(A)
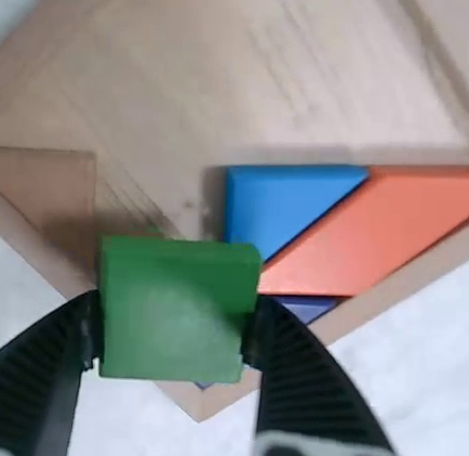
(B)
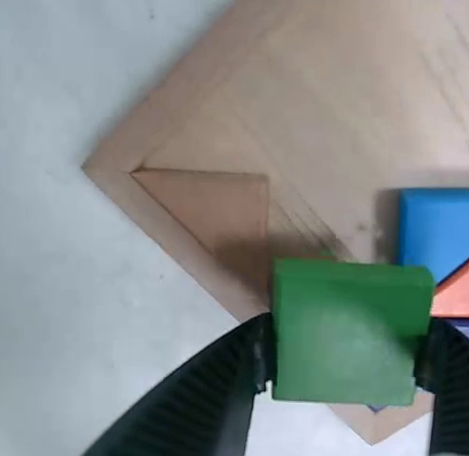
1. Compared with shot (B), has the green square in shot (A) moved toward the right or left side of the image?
Left
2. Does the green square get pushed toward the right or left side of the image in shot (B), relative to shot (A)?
Right
